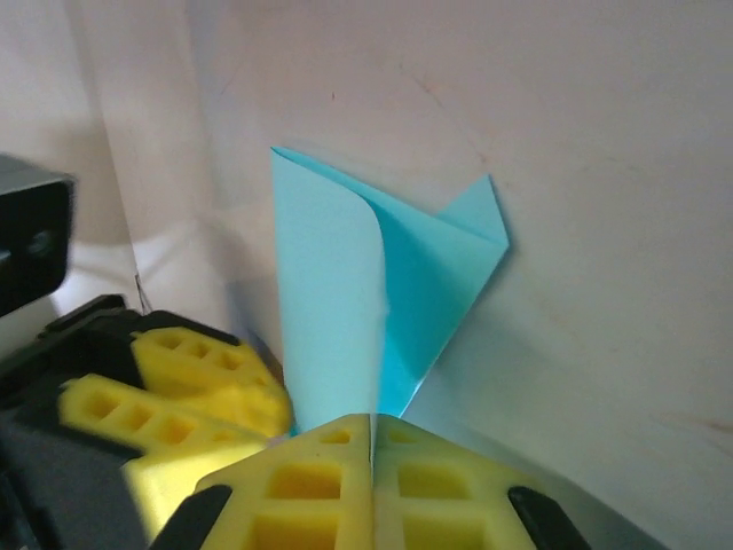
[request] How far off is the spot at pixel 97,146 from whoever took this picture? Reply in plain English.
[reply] Its depth is about 566 mm.
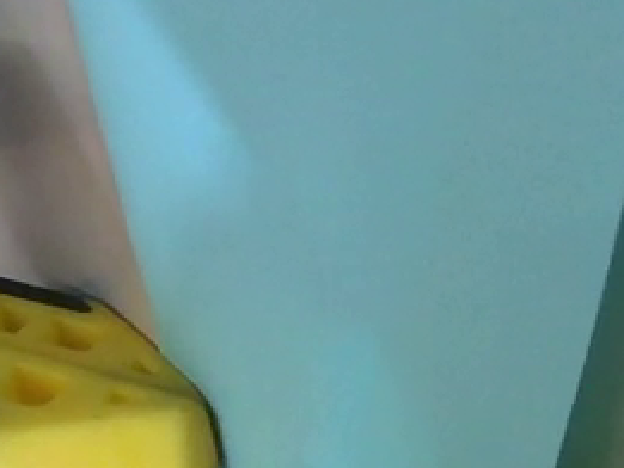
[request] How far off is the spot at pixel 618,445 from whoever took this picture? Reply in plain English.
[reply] Its depth is about 83 mm.
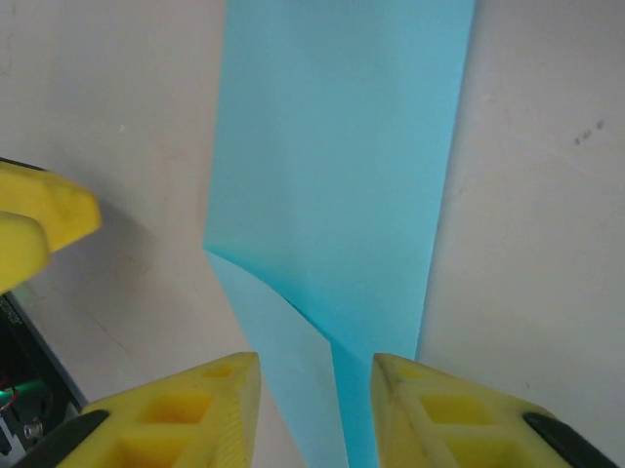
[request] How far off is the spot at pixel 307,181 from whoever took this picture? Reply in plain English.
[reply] Its depth is about 135 mm.
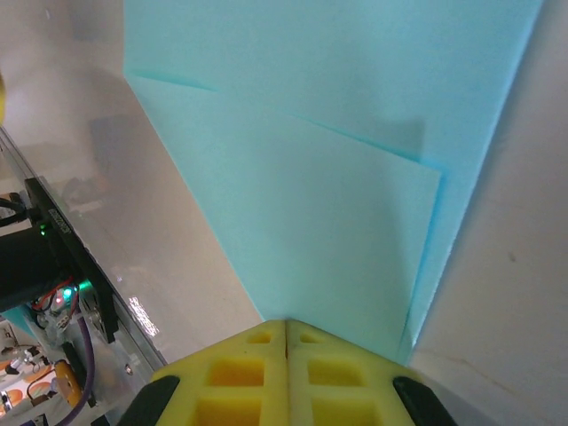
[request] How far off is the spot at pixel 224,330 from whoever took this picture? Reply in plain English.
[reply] Its depth is about 129 mm.
